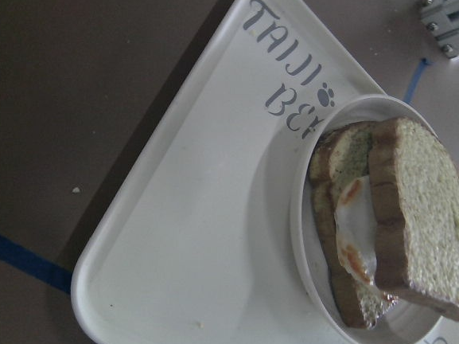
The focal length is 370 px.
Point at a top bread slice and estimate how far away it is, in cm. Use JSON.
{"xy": [412, 170], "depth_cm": 25.5}
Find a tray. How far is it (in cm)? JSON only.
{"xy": [185, 271], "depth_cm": 21.8}
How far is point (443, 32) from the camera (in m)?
0.38
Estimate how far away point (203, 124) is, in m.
0.23
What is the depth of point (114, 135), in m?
0.21
